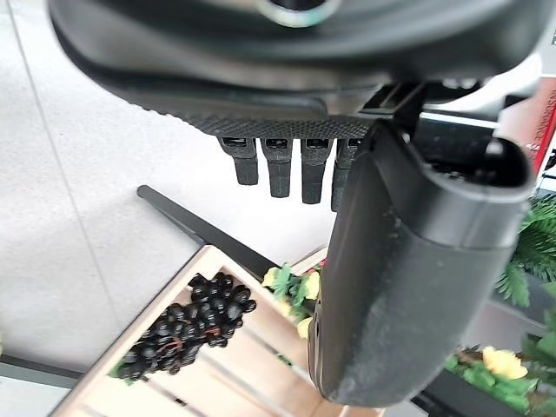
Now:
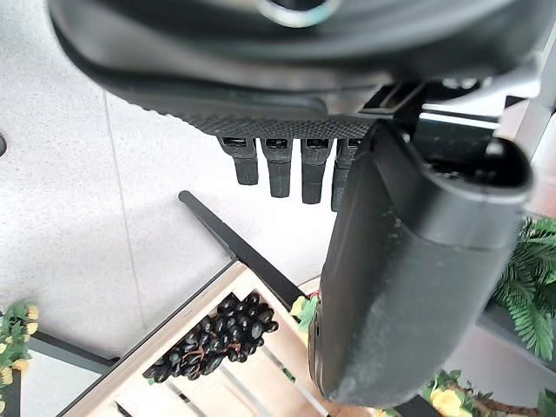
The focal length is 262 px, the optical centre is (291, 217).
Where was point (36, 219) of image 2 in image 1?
out of view
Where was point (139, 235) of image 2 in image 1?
[100, 239]
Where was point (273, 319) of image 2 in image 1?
[250, 298]
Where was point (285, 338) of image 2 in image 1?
[266, 316]
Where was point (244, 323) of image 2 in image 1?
[220, 306]
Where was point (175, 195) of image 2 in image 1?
[132, 191]
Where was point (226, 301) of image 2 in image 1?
[197, 286]
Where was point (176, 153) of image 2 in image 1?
[127, 145]
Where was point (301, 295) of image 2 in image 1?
[274, 266]
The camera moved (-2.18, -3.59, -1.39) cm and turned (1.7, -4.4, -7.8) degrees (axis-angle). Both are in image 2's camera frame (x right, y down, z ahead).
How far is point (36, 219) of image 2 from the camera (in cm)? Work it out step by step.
In image 1: out of view, so can't triangulate
Estimated depth ≈ 52.9 cm
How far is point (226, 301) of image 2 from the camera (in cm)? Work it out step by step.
In image 1: (197, 286)
Lens distortion: small
With the camera's turn undone = (197, 286) rotated by (-1.7, 4.4, 7.8) degrees = (210, 281)
Parallax in y = 281 − 301 = -20 px
Pixels from centre = 281 − 217 = 64 px
Depth = (focal length × move down − pixels from centre × move ahead) / parallax = (262 × (-3.59) − 64 × (-1.39)) / (-20) = (-940.58 − (-88.96)) / (-20) = -851.62 / (-20) = 42.6 cm
